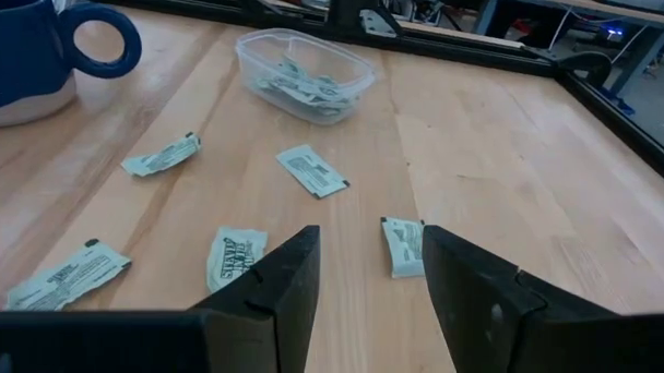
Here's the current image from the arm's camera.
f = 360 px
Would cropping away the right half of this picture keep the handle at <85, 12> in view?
Yes.
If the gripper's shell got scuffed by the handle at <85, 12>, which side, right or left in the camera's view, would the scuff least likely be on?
Right.
